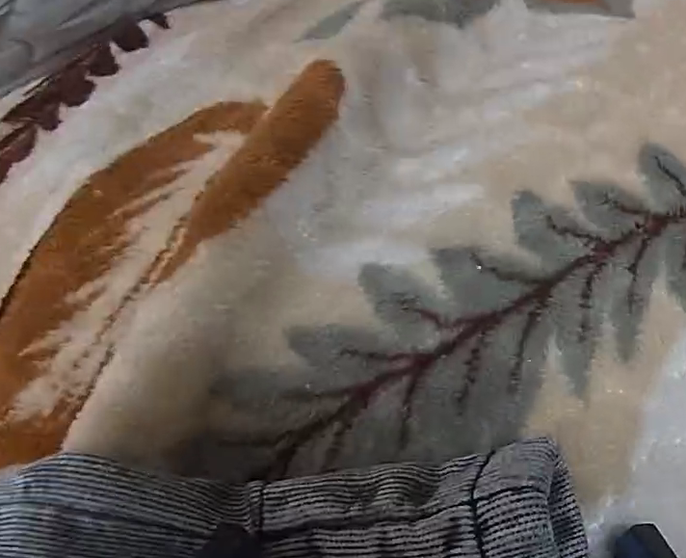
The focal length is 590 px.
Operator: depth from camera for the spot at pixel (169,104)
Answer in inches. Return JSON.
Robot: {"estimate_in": 8.9}
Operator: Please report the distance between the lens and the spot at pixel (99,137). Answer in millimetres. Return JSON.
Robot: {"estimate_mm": 225}
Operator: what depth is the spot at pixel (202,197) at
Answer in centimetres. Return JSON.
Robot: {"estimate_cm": 15.4}
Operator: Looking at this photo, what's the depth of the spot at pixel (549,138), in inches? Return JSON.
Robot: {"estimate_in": 6.8}
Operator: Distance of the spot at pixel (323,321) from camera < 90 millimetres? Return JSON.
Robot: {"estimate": false}
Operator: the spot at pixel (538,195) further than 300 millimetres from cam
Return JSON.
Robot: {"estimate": false}
